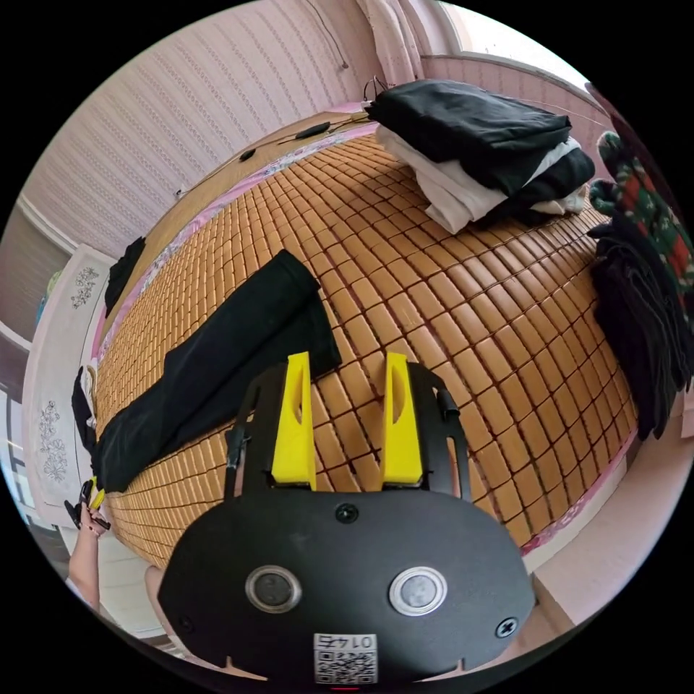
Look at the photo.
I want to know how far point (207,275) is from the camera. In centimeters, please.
Around 32.8 centimeters.

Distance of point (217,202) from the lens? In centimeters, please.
Around 48.9 centimeters.

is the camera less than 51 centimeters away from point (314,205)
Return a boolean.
True

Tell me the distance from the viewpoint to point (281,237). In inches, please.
Around 11.4 inches.

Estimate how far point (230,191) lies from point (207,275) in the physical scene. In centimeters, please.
Around 43.6 centimeters.

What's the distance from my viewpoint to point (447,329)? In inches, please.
Around 6.9 inches.

